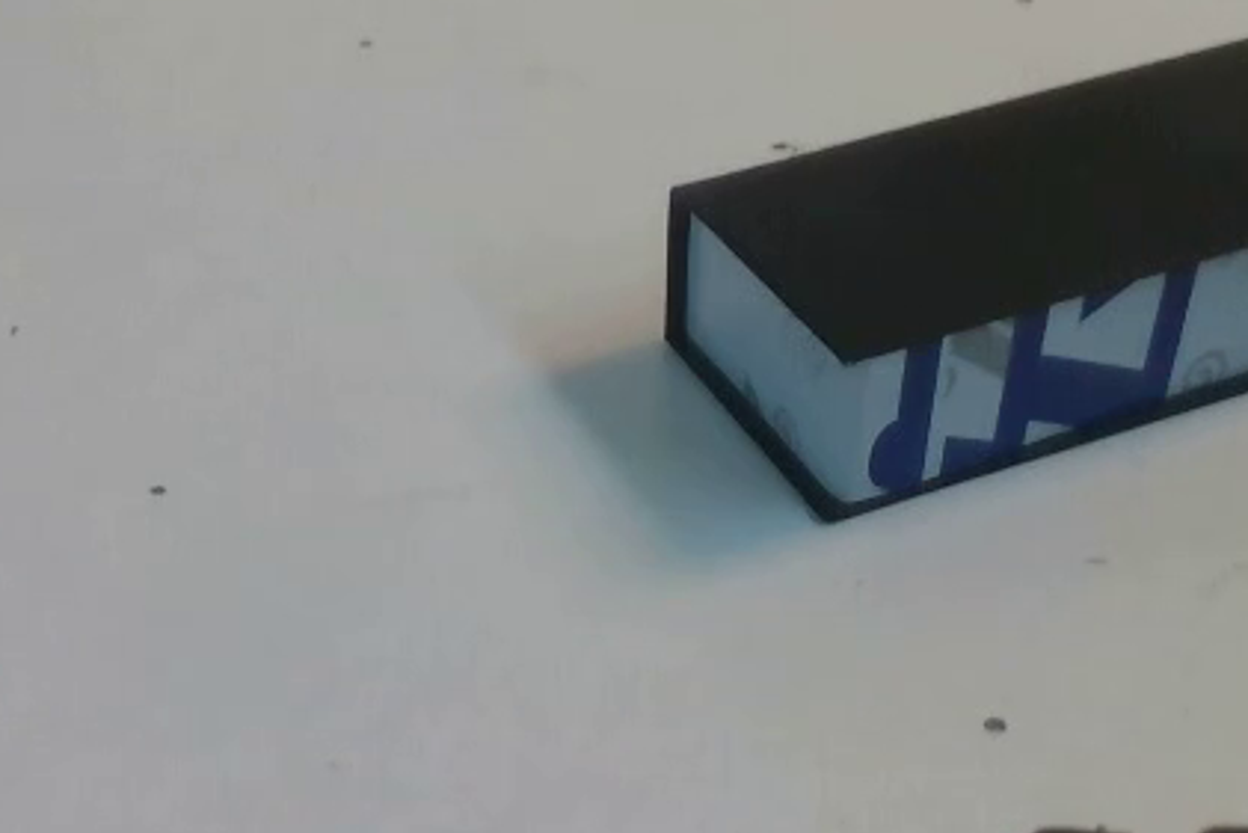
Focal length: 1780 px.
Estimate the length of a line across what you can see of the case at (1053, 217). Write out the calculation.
Real span ≈ 7.1 cm
Edges: (1023, 99), (1110, 435)
Span in the image = sqrt((1110 - 1023)^2 + (435 - 99)^2) = 347 px
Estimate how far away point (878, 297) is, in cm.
31.6
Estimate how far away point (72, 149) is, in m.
0.432
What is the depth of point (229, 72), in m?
0.456
